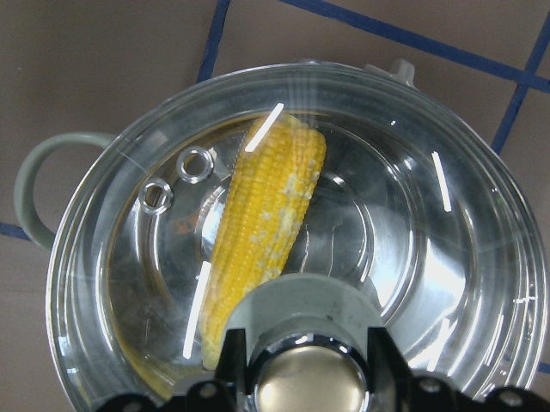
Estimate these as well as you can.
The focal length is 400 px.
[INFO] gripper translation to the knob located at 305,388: Left: 0cm, down: 0cm, back: 2cm.
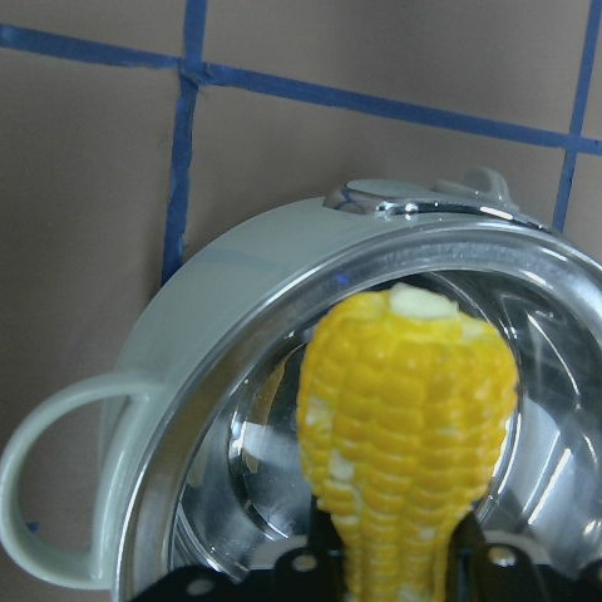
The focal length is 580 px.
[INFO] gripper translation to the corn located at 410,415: Right: 0cm, up: 4cm, back: 4cm.
